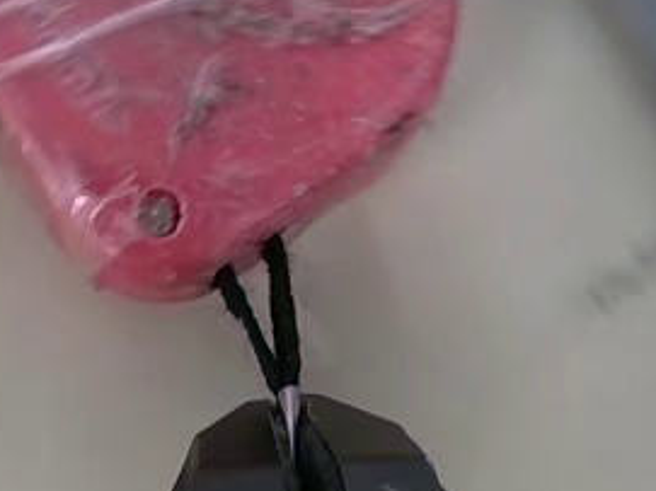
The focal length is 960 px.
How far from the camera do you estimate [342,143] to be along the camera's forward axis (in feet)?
0.321

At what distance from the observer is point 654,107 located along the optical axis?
0.121 metres

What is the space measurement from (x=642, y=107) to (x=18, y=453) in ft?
0.270

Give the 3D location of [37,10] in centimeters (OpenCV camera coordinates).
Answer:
(-3.0, -2.4, 9.8)

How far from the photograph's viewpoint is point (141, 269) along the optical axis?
0.297 feet

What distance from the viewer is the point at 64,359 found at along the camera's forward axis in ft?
0.321

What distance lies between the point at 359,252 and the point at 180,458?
0.030 meters

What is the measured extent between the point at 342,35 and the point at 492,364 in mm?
39

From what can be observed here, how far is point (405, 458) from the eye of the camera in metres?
0.075

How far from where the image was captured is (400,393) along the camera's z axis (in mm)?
104

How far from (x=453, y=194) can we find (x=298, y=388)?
0.028 m

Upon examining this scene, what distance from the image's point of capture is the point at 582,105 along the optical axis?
120 mm

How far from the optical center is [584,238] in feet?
0.376

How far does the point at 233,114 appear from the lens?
3.80 inches

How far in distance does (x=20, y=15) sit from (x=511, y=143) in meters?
0.057

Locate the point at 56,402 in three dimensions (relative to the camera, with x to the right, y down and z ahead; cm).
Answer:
(-2.8, 1.6, 9.6)

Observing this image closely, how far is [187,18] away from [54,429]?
0.146 feet

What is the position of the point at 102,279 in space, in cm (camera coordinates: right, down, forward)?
(-2.2, 0.3, 9.1)
